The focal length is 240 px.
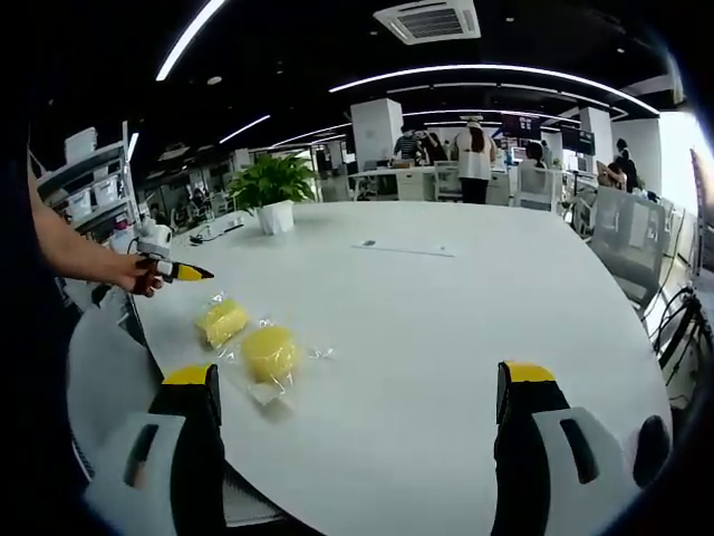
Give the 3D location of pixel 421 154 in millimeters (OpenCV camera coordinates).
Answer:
(1136, -1980, 3862)

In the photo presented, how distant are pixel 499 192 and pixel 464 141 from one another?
0.807 meters

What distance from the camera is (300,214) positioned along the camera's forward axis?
119.0 cm

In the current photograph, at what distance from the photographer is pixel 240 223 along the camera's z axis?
4.042ft

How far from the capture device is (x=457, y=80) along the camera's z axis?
3504 millimetres

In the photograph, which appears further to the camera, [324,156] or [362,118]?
[324,156]

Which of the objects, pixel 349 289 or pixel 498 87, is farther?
pixel 498 87

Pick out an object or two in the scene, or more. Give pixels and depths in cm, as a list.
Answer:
- squarish block (221, 322): 34.3 cm
- white table (446, 324): 33.2 cm
- round block (268, 352): 26.9 cm
- potted plant (273, 184): 81.0 cm

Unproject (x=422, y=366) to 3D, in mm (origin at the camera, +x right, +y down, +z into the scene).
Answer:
(80, 131, 270)

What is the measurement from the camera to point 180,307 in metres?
0.465

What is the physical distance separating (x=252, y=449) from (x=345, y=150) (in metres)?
6.654

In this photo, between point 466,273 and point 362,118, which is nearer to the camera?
point 466,273

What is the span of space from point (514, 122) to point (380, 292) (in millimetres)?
3213

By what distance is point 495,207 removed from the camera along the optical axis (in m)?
0.904

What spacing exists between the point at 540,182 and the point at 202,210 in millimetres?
7206

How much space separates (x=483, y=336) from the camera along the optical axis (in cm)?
29.2

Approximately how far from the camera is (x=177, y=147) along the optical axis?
449.5cm

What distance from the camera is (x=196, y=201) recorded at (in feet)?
17.329
